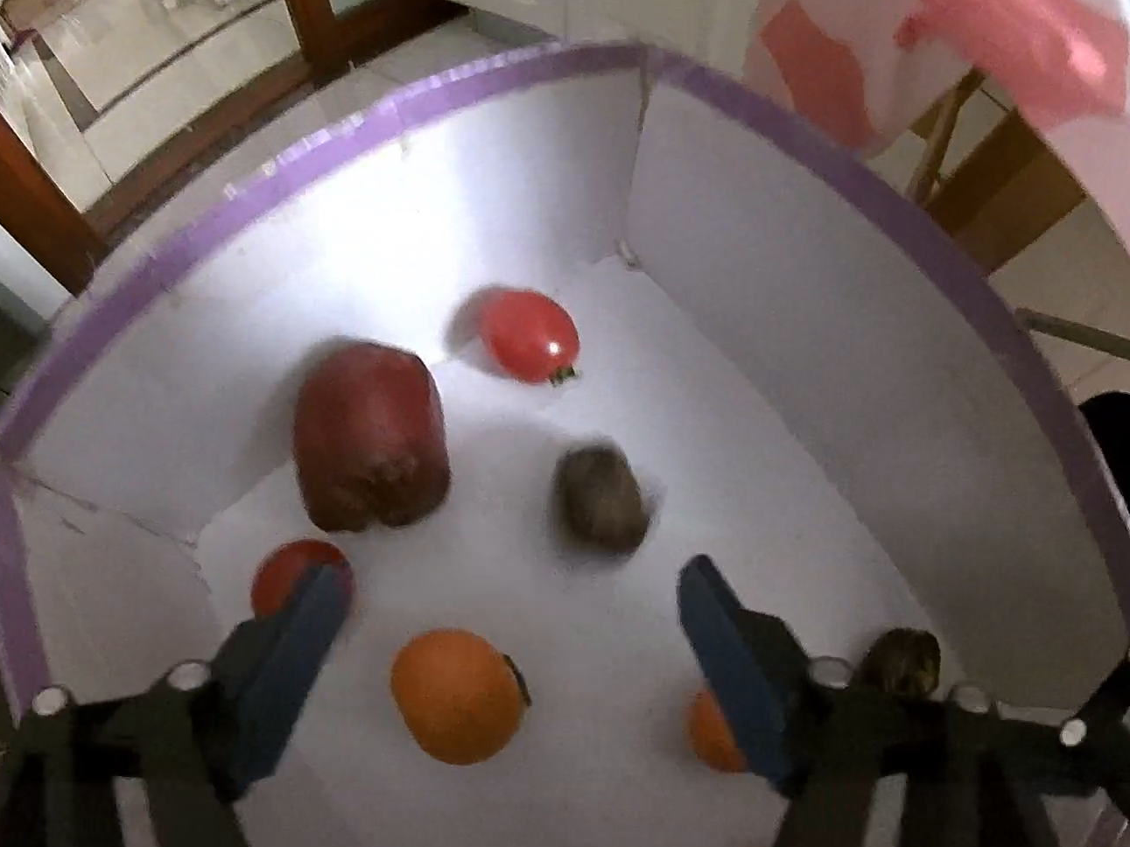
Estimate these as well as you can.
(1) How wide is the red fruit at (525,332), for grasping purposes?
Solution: The red fruit at (525,332): about 3.6 cm.
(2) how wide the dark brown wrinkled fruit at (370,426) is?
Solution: Approximately 4.8 cm.
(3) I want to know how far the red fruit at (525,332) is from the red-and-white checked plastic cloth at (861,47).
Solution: Just about 14.3 cm.
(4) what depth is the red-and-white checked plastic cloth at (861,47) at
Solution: 8.3 cm from the camera.
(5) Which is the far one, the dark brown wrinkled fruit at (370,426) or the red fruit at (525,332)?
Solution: Probably the red fruit.
